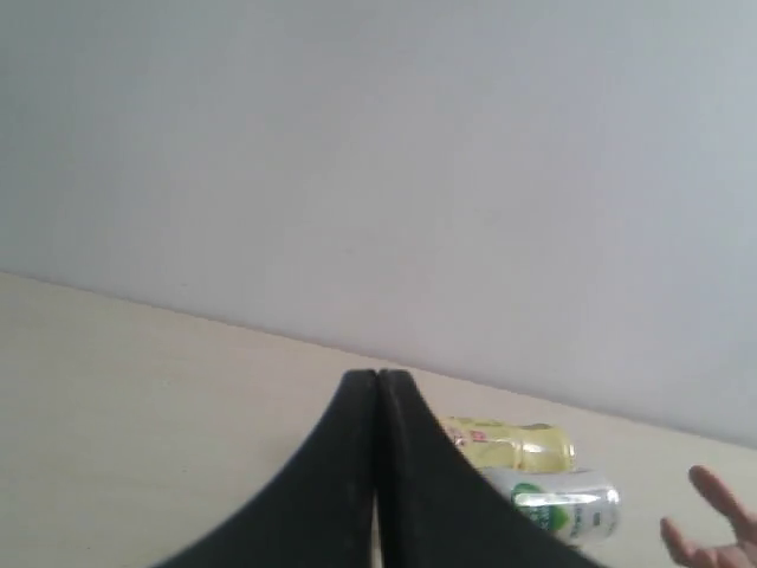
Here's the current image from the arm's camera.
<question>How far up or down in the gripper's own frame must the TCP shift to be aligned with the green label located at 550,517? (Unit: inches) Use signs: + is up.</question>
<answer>-11.2</answer>
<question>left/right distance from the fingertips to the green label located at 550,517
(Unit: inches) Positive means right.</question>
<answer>5.4</answer>
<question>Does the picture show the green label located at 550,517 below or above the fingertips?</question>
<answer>below</answer>
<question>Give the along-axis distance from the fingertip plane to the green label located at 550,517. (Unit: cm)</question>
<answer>26.4</answer>
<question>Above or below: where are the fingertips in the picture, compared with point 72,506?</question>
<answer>above</answer>
